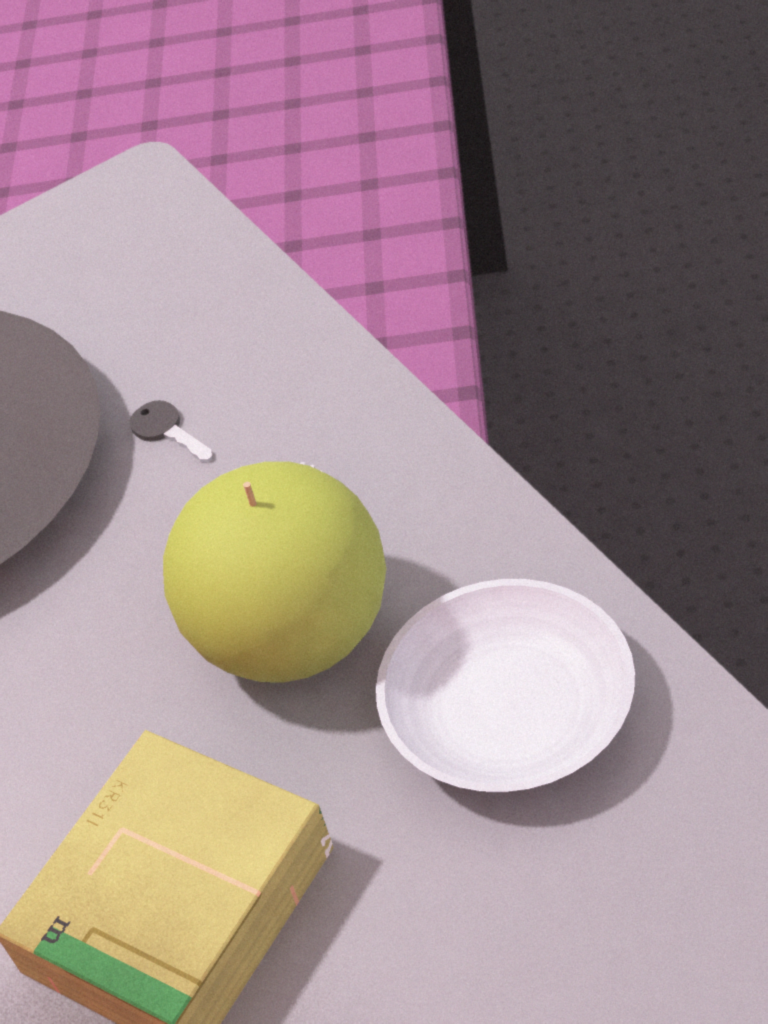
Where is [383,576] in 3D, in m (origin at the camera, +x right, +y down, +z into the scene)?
(0.000, 0.023, 0.632)

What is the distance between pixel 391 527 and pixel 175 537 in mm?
104

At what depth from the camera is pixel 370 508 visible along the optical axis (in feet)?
2.30

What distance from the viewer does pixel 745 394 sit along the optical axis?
6.518 feet

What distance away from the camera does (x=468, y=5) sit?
6.244 feet

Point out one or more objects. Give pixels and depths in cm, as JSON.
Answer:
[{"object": "bowl", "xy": [505, 685], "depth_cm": 62.9}]

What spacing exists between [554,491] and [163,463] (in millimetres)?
1233

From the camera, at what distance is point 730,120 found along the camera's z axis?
230.9cm

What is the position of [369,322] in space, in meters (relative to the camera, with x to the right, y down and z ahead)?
(-0.006, -0.083, 0.773)

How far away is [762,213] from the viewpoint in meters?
2.18

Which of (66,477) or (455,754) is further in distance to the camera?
(66,477)

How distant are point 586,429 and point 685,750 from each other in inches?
55.16

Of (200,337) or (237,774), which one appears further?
(200,337)

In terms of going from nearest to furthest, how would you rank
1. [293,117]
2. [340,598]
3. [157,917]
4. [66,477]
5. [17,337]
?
[157,917]
[340,598]
[66,477]
[17,337]
[293,117]

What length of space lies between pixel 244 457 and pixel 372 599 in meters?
0.13

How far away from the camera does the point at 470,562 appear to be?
2.212ft

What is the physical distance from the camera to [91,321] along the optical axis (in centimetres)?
80.2

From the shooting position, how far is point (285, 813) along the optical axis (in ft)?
1.90
